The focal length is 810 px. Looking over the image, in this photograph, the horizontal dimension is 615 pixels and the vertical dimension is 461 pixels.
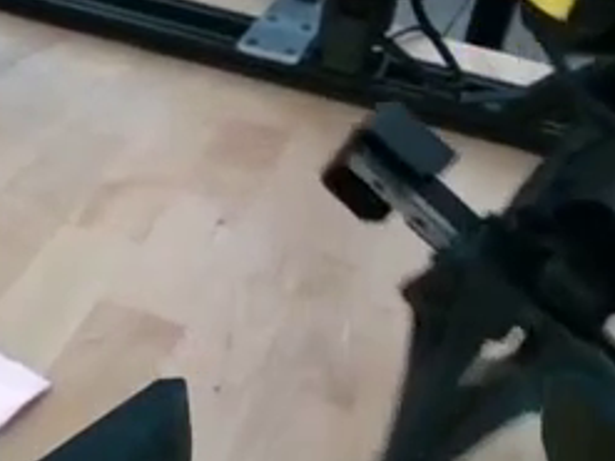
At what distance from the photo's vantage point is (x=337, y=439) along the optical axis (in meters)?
0.37

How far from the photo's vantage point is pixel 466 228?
28.8 cm

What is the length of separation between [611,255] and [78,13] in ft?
1.66

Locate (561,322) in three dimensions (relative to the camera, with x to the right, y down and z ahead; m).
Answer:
(0.088, 0.032, 0.279)

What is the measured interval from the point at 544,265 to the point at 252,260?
21.3 cm

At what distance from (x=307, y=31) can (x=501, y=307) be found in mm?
440

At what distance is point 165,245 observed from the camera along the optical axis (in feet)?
1.50

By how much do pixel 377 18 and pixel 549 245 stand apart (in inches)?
14.94

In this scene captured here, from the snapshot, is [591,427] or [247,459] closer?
[591,427]

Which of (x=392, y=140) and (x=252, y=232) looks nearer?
(x=392, y=140)

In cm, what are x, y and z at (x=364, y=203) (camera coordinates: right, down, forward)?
(2.3, -1.1, 32.6)

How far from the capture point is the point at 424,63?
25.80 inches

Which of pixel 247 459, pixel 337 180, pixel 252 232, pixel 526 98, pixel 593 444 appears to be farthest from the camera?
pixel 526 98

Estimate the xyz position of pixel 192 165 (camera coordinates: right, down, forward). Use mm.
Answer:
(-75, -42, 528)

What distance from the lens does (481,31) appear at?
4.342 ft

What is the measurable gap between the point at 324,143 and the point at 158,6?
0.690 ft

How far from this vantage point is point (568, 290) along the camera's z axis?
277 millimetres

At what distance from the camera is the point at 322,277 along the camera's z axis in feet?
1.50

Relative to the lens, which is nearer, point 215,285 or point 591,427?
point 591,427

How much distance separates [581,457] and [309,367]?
311mm

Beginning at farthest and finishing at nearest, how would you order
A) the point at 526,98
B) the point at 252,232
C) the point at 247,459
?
the point at 526,98, the point at 252,232, the point at 247,459

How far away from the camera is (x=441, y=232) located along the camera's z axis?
29.5 cm

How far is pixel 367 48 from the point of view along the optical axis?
62.9 centimetres
